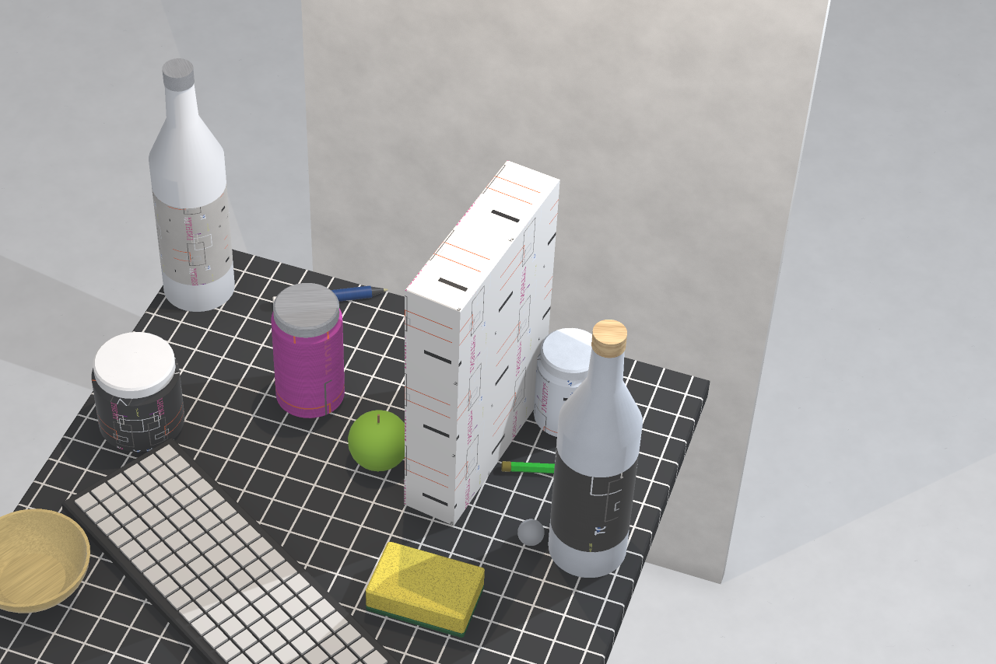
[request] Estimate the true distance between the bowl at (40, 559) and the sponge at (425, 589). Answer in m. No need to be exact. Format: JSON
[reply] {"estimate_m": 0.4}
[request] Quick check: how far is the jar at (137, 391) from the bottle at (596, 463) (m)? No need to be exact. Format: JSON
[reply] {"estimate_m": 0.5}
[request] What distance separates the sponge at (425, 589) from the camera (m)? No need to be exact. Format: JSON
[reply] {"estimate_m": 1.9}
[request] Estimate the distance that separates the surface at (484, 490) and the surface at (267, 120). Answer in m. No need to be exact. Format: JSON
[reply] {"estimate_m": 1.7}
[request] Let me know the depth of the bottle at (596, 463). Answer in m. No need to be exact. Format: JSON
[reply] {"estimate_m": 1.9}
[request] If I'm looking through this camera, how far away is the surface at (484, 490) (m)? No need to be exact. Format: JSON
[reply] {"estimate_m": 2.1}
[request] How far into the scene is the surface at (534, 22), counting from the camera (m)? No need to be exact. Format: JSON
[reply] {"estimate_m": 2.4}
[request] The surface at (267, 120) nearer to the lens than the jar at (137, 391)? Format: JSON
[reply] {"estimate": false}
